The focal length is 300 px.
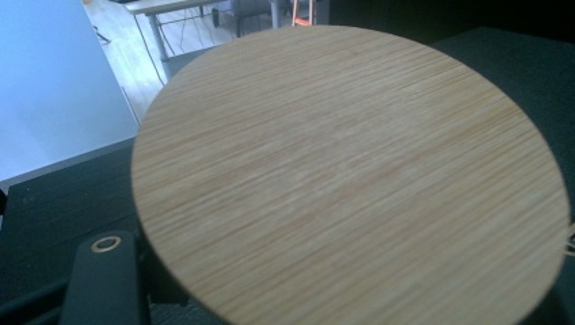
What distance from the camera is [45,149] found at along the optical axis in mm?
1509

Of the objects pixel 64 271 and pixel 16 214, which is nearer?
pixel 64 271

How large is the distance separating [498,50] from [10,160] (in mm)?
1944

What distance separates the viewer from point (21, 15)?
135.7cm

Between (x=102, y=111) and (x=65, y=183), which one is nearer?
(x=65, y=183)

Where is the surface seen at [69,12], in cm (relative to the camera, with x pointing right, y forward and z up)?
(-111.0, 148.8, 76.6)

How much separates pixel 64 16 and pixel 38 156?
720 millimetres

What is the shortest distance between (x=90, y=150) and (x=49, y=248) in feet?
5.866

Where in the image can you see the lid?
(346, 176)

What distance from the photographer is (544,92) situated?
0.229m

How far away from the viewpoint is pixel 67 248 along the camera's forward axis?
0.143 m

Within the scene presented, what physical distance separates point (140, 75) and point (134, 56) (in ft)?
1.510

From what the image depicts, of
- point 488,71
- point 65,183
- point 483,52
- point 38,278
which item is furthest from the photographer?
point 483,52

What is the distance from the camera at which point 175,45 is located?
7.221 ft

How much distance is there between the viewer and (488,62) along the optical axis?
0.284m

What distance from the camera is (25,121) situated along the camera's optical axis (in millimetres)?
1437

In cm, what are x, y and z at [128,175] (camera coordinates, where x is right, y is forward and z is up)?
(-10.0, 18.3, -0.8)

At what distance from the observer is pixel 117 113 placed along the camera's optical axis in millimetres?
1669
